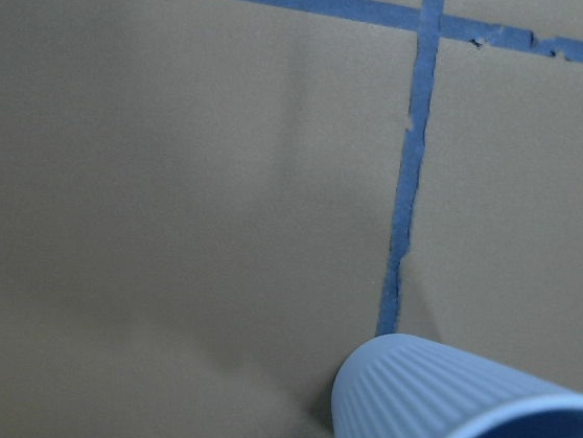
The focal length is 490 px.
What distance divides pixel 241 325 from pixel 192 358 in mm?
24

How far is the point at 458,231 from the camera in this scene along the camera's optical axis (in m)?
0.211

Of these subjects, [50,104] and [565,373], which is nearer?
[50,104]

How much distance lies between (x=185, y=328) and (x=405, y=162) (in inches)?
4.56

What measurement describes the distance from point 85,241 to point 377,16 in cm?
15.3

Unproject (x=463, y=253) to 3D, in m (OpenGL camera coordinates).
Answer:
(0.075, -0.015, -0.211)

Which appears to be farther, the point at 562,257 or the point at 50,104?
the point at 562,257

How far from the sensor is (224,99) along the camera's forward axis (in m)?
0.201

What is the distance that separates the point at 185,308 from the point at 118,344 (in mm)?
30

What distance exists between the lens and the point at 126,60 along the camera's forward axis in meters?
0.197

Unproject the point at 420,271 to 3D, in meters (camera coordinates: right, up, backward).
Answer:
(0.056, -0.023, -0.209)

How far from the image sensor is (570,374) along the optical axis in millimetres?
217

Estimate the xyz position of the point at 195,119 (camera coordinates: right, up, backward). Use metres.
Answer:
(-0.039, 0.041, -0.200)

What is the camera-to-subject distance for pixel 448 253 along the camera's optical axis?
21.0cm

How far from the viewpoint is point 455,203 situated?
0.690 feet

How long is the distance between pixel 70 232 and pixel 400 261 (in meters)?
0.136

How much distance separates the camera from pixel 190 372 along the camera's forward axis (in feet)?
0.658

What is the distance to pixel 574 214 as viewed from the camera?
0.708 feet

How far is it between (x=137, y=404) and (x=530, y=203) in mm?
188

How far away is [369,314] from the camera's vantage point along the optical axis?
0.207 meters
